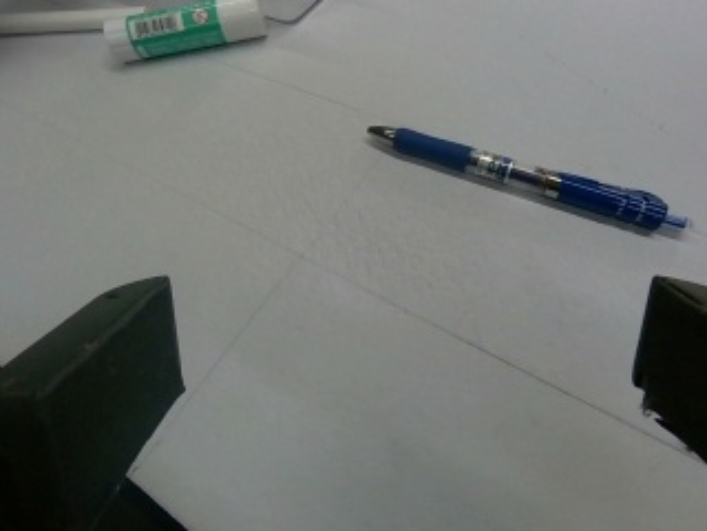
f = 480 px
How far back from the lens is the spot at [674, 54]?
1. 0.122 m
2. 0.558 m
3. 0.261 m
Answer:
3. 0.261 m
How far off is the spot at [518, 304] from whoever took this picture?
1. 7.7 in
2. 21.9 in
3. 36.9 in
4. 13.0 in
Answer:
1. 7.7 in
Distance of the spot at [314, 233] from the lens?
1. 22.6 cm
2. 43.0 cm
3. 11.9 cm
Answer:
1. 22.6 cm
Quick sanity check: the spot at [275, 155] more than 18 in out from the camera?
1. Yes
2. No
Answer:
2. No
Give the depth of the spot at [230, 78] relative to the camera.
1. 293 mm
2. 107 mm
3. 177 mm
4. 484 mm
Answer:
1. 293 mm
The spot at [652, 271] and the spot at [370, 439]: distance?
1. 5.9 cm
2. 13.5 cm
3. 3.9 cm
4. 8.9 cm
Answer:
2. 13.5 cm
